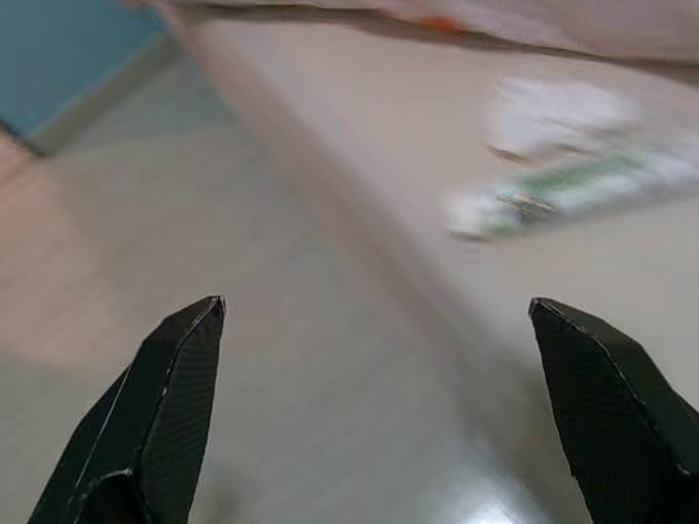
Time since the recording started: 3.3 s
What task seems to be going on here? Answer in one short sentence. An open gripper is moving near a pale surface with white items on it, perhaps to pick one up.
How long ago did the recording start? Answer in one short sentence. The recording started 3.3 seconds ago.
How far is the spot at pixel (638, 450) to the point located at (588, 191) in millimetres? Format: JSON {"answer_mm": 249}
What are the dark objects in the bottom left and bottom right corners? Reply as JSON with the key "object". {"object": "gripper fingers"}
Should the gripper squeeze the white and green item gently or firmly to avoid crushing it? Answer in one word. Gently
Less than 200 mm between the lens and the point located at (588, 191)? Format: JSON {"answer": false}
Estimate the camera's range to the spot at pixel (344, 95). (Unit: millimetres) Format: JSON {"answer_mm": 412}
